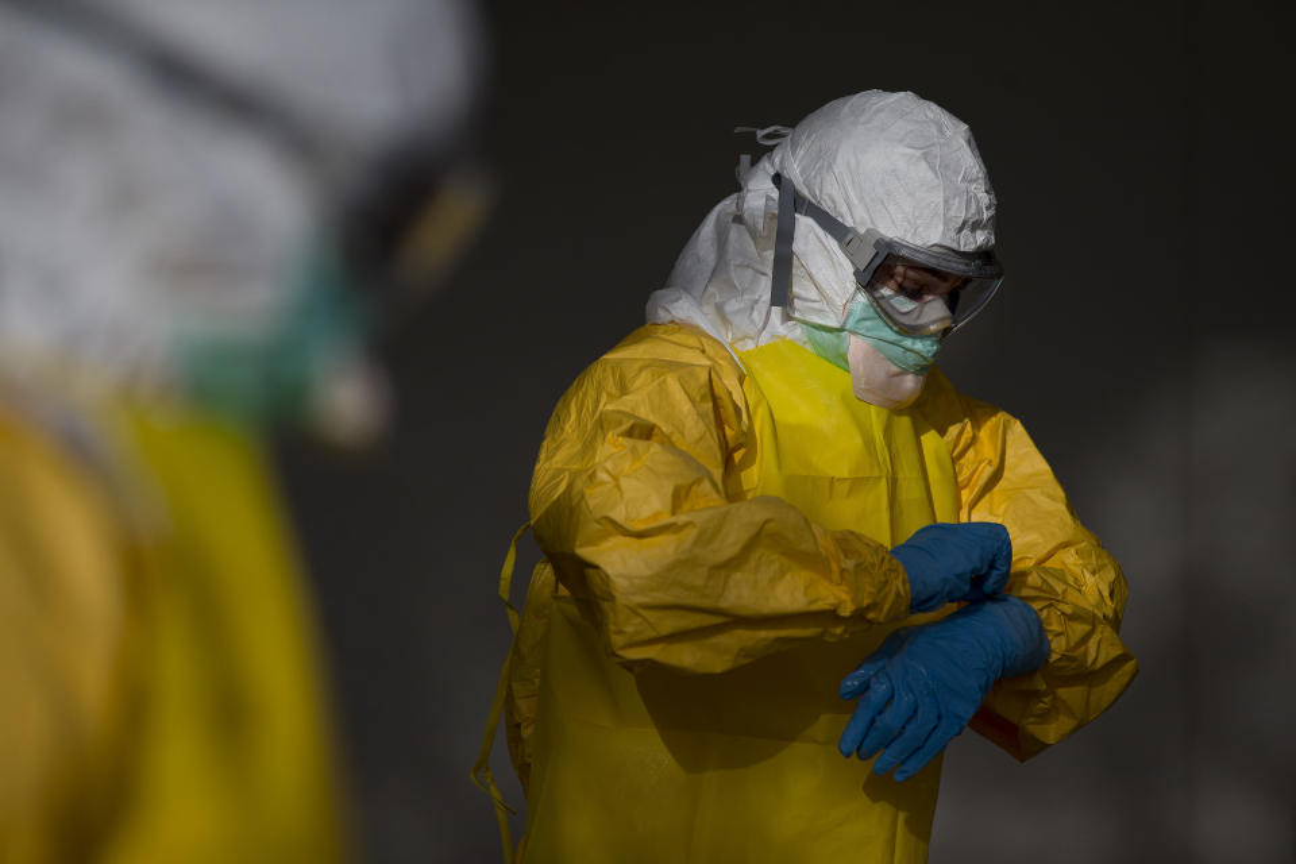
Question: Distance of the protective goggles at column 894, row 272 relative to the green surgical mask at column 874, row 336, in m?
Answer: 0.07 m

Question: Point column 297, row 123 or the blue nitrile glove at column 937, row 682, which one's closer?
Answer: point column 297, row 123

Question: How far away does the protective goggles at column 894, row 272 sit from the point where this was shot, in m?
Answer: 2.35 m

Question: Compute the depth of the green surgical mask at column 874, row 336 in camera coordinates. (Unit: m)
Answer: 2.35 m

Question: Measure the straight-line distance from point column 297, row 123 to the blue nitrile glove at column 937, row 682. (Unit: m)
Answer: 1.02 m

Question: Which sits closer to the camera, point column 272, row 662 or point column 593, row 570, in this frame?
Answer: point column 272, row 662

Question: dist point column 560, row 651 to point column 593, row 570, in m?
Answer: 0.30 m

